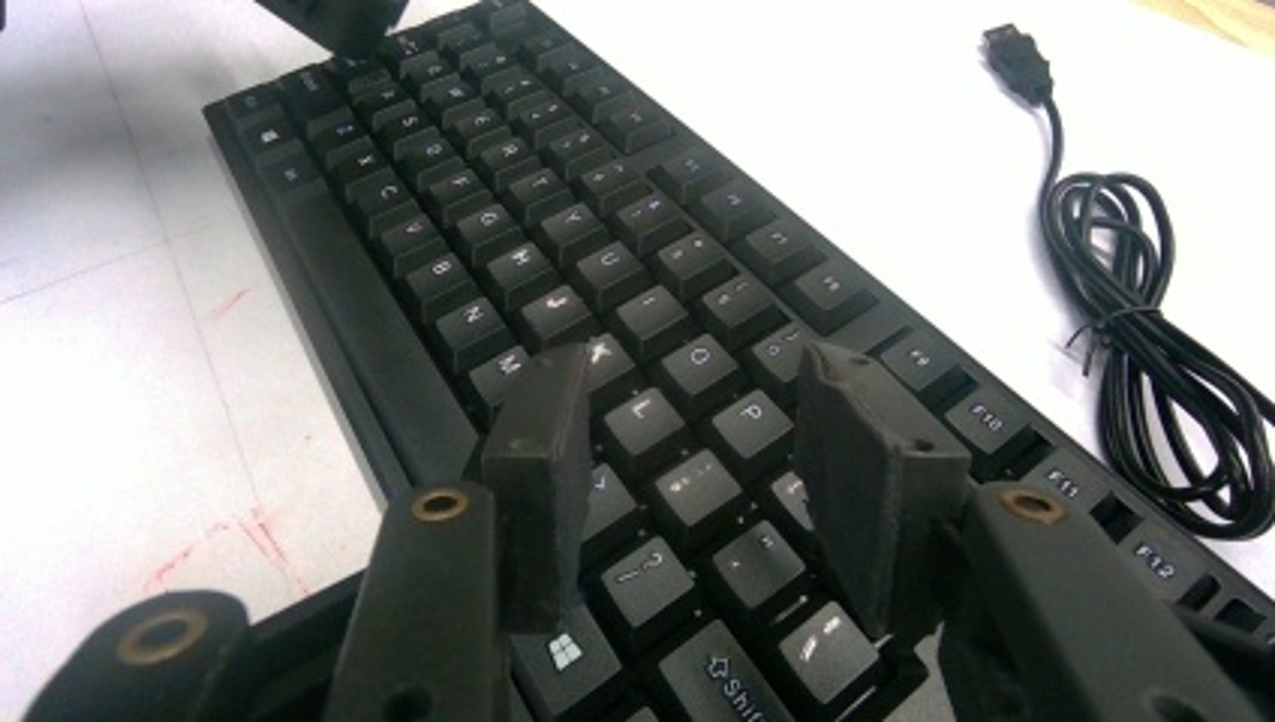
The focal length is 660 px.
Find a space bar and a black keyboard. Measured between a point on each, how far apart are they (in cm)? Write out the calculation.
Space bar: pixel (410, 395), depth ≈ 15.2 cm
Black keyboard: pixel (503, 218), depth ≈ 18.1 cm
Difference in the image plane ≈ 5.0 cm
Depth difference = 18.1 - 15.2 = 2.9 cm
Total distance = sqrt(difference in the image plane^2 + depth difference^2) = sqrt(5.0^2 + 2.9^2) = 5.8 cm
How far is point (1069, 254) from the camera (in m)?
0.190
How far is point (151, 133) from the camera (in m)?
0.242
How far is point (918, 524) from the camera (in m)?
0.071
